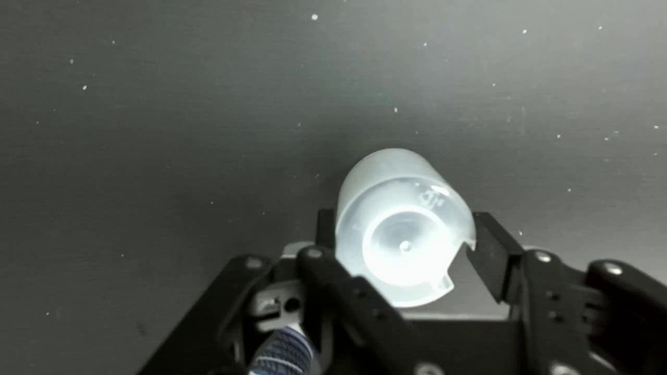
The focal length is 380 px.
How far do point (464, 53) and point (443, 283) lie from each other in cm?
11.1

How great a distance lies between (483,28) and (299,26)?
0.088 m

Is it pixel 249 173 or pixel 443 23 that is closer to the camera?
pixel 443 23

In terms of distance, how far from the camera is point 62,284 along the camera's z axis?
0.763 ft

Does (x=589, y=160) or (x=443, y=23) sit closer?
(x=443, y=23)

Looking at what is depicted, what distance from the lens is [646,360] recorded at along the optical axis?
0.106 meters

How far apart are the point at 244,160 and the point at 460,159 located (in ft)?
0.380

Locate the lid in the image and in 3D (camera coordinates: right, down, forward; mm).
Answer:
[400,234], at (27, 18, 156)

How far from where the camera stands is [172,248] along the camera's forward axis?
224 mm

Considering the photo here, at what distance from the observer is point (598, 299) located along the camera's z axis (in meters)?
0.114

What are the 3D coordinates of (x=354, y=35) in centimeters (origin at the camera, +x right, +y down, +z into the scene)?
(0.9, -7.4, 18.4)

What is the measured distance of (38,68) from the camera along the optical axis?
19.0 cm

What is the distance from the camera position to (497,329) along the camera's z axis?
0.093m

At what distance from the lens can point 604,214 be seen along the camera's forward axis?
0.707 feet

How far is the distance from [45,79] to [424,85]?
7.48 inches

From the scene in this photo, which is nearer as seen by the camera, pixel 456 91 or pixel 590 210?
pixel 456 91

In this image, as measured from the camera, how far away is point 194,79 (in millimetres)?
192

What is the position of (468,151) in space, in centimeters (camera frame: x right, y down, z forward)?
(7.0, -2.0, 20.3)
